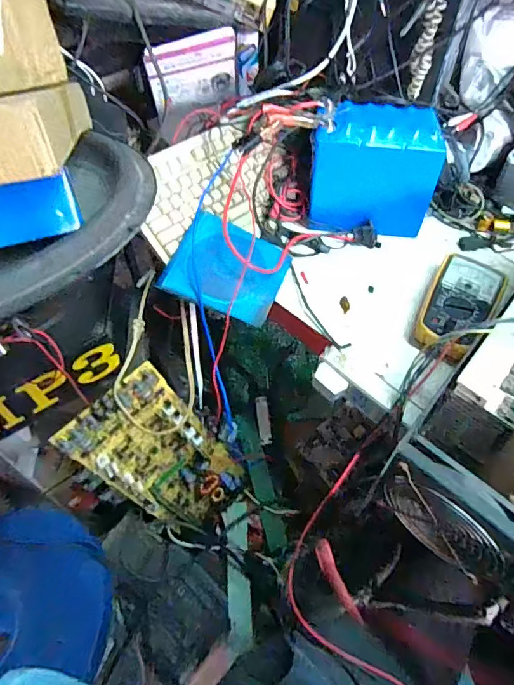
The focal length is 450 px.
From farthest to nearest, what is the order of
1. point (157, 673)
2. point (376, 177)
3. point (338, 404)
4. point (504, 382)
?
point (338, 404) > point (157, 673) > point (376, 177) > point (504, 382)

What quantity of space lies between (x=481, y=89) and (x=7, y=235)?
71.7cm

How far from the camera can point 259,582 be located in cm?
85.2

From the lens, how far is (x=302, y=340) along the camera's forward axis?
0.917 metres

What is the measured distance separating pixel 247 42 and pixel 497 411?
0.758 m

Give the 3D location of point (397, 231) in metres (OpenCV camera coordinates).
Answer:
(0.228, -0.180, 0.691)

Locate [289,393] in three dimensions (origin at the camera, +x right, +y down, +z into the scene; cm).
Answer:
(6.9, 9.7, 90.9)

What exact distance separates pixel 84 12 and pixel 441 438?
2.389 feet

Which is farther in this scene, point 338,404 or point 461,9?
point 338,404

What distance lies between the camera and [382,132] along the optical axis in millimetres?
580

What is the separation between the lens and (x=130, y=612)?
758 mm

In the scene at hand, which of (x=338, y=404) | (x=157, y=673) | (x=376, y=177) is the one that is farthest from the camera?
(x=338, y=404)

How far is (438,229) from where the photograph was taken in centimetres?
70.5

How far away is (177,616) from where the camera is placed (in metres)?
0.761

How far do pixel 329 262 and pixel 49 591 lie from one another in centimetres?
58.3

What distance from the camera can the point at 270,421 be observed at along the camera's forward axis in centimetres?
89.2

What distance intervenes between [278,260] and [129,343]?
23.5 cm

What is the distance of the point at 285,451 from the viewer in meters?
0.891

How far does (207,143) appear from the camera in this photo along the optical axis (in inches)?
26.42

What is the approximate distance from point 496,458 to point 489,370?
88 mm

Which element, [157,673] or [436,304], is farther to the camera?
[157,673]

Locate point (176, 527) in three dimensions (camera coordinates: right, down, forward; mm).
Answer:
(-133, 311, 832)

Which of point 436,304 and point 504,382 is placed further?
point 436,304
